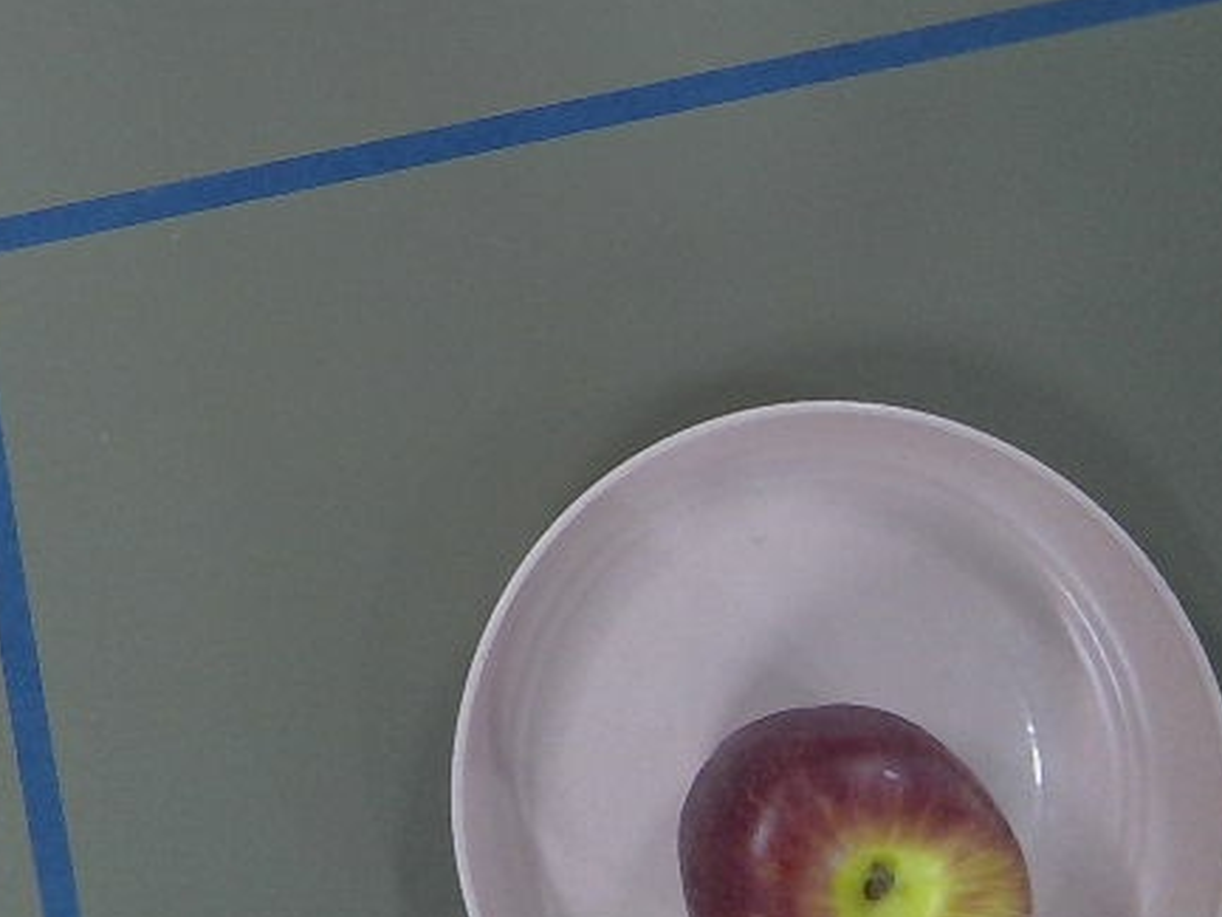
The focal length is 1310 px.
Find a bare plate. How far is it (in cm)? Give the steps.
Location: (805, 554)
Edges: (464, 691), (1217, 691)
Size in pixels = 1217 - 464 = 753 px
Real size ≈ 19.3 cm
Depth = focal length · real size / size in pixels = 1310 · 19.3 / 753 = 33.6 cm
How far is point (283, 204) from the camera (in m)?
0.380
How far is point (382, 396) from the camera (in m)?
0.373
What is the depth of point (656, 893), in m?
0.350
